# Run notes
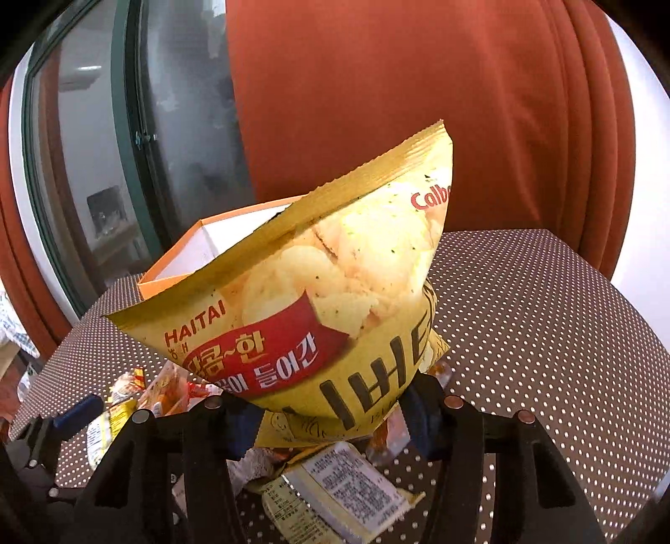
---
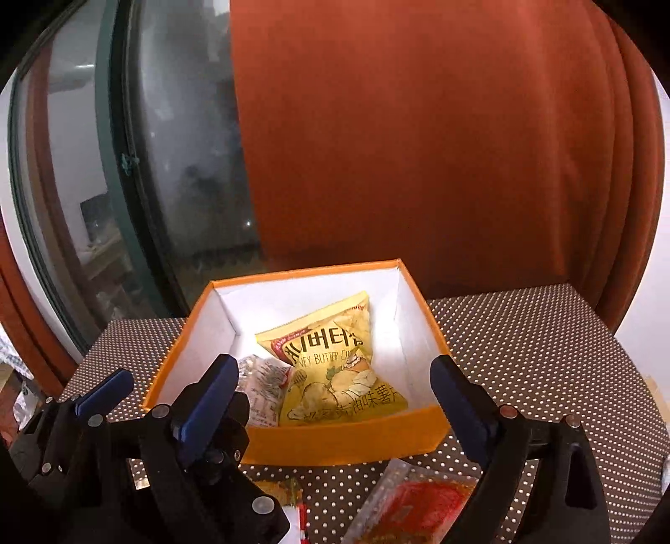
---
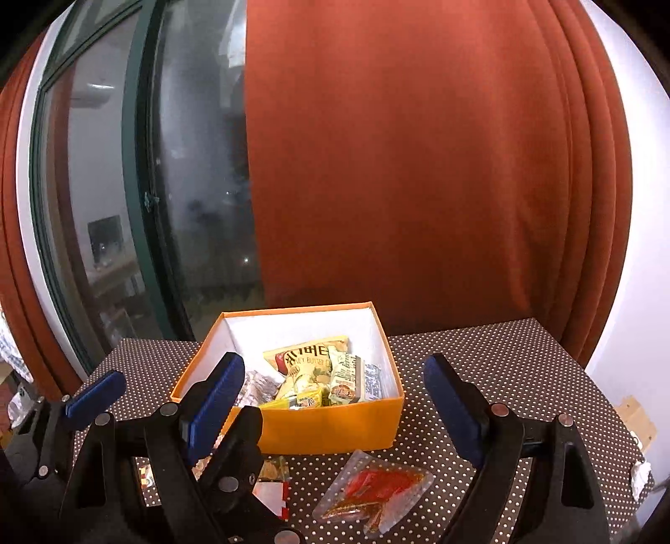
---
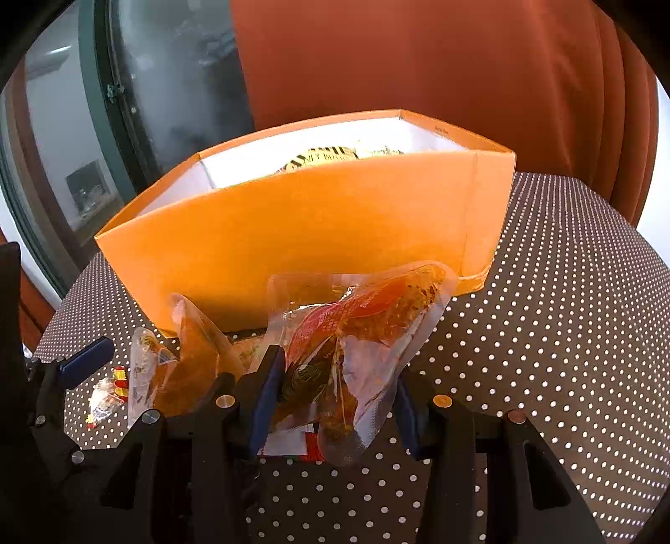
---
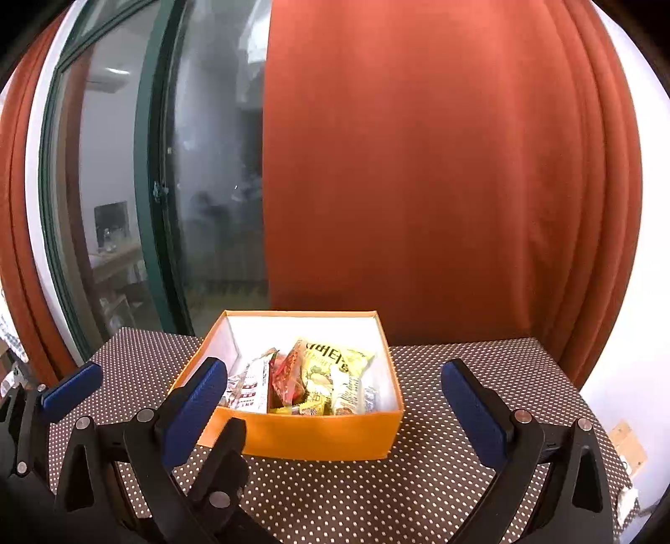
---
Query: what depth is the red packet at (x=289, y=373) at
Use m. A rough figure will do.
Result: ~0.34 m
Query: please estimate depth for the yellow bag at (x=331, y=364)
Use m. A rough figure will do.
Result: ~0.39 m
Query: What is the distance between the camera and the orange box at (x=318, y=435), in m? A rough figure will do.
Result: ~0.27 m
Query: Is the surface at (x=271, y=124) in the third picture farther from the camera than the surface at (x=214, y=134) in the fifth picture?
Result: no
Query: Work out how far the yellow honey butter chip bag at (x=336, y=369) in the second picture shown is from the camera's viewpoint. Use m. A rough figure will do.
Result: ~0.27 m
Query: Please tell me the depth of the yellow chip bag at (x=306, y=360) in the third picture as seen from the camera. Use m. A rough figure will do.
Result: ~0.38 m
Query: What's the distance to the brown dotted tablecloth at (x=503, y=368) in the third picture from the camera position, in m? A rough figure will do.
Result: ~0.42 m
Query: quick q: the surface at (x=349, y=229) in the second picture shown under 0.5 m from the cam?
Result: yes
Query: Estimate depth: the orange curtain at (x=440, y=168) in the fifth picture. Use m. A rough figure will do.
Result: ~0.39 m
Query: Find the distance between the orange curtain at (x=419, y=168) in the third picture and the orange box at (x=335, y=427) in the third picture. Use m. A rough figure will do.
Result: ~0.42 m
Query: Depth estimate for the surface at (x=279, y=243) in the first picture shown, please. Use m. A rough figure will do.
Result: ~0.06 m
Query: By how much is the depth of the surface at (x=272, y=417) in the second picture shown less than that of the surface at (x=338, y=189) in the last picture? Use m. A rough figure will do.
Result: 0.16 m
